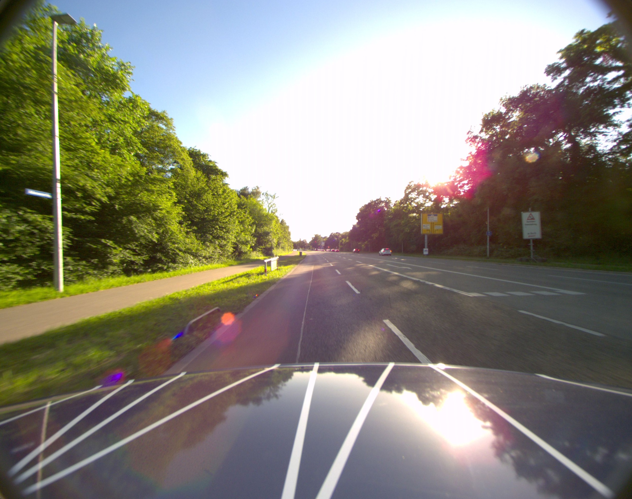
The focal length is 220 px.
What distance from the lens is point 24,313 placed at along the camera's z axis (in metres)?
5.68

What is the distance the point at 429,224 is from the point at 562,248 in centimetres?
1502

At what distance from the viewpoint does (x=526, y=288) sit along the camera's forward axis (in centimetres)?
828

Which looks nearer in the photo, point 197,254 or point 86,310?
point 86,310

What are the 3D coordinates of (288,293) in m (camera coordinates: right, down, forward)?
(-1.12, 1.62, 8.64)

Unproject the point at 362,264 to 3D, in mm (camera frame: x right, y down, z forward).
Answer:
(4496, 1213, 22058)

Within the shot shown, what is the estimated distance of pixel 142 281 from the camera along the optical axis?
995cm

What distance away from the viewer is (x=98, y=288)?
8.21 meters

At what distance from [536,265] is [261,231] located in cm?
3401

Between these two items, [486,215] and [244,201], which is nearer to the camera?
[486,215]

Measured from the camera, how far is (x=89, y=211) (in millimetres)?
8652

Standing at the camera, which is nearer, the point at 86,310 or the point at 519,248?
the point at 86,310

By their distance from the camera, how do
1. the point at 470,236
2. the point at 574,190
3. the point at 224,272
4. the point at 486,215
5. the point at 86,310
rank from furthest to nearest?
1. the point at 470,236
2. the point at 486,215
3. the point at 574,190
4. the point at 224,272
5. the point at 86,310

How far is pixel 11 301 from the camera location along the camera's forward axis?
626 centimetres

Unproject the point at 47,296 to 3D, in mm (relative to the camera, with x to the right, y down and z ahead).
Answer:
(-8224, 1349, 6778)

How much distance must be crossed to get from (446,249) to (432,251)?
4576 mm

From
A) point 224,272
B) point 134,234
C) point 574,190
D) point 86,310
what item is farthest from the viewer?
point 574,190

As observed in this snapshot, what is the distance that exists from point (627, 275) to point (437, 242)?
27.7m

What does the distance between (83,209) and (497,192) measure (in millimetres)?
32841

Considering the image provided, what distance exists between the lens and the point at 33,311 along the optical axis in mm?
5861

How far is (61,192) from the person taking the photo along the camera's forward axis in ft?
26.2

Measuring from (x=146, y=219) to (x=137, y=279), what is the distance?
293cm

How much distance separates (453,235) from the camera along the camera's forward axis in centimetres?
3361
